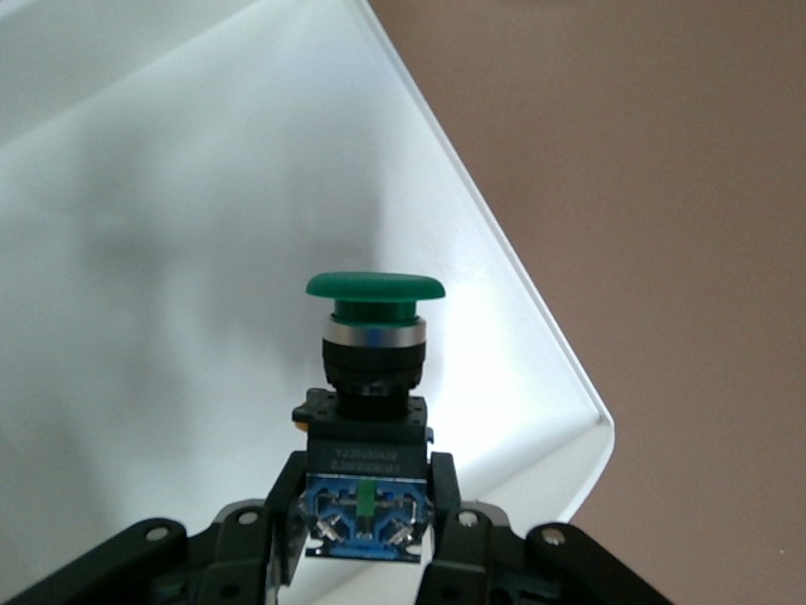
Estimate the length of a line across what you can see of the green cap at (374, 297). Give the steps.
Real span ≈ 3.1 cm
Edges: (317, 296), (432, 299)
Span in the image = √((432 - 317)² + (299 - 296)²) = 115 px
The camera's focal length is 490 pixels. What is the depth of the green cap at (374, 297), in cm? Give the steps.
Depth = focal length × real span / span in the image = 490 × 3.1 / 115 = 13.2 cm
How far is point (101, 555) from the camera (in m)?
0.10
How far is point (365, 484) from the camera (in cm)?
12.5
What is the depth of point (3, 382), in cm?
24.3
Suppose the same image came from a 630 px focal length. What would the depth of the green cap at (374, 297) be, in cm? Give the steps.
Depth = focal length × real span / span in the image = 630 × 3.1 / 115 = 17.0 cm
